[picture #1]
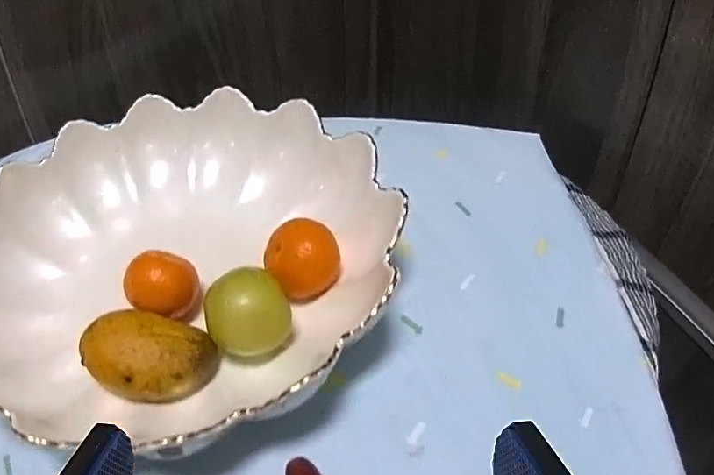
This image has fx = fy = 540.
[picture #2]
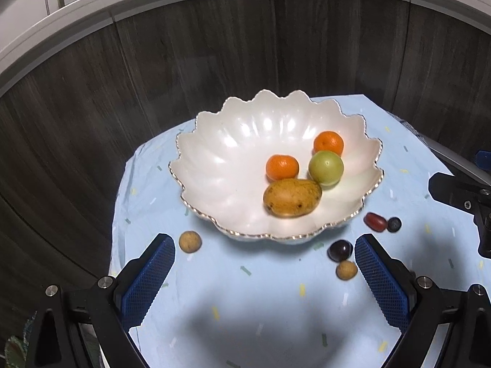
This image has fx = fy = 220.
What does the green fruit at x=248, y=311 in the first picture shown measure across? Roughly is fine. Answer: 45 millimeters, roughly.
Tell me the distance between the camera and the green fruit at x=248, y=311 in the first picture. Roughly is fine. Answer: Around 272 millimeters.
